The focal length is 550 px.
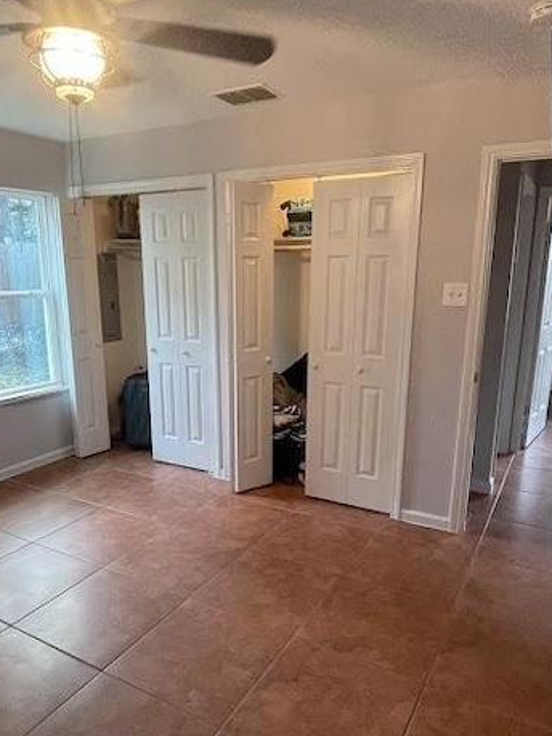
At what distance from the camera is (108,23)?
1631 millimetres

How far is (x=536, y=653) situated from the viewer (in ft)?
7.15

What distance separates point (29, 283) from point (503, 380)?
12.1 ft

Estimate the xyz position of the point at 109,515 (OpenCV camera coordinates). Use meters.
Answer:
(-1.06, 0.96, 3.38)

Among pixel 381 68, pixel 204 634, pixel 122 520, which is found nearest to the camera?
pixel 204 634

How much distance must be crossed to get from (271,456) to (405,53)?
8.40 feet

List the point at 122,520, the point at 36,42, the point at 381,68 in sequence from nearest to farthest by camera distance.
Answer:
the point at 36,42, the point at 381,68, the point at 122,520

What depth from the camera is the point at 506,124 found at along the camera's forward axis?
2.85m

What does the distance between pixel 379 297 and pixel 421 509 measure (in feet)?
4.30

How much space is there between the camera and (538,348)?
15.7 ft

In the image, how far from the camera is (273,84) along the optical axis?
296 centimetres

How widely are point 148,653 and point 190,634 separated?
0.20 meters

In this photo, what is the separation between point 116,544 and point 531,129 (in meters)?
3.05

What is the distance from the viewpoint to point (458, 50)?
2.50 metres

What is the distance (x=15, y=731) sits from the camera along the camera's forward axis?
1.74m

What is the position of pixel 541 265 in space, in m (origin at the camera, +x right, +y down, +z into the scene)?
(2.12, -0.79, 4.52)

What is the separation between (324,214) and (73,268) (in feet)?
6.80

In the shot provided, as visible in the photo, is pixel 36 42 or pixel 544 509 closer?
pixel 36 42

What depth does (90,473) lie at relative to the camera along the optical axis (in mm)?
4094

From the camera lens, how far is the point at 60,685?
1947 millimetres

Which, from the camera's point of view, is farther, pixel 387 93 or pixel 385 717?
pixel 387 93

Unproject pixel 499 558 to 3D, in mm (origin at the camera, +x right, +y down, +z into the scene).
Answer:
(1213, 1053, 2926)

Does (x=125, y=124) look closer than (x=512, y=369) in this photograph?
Yes
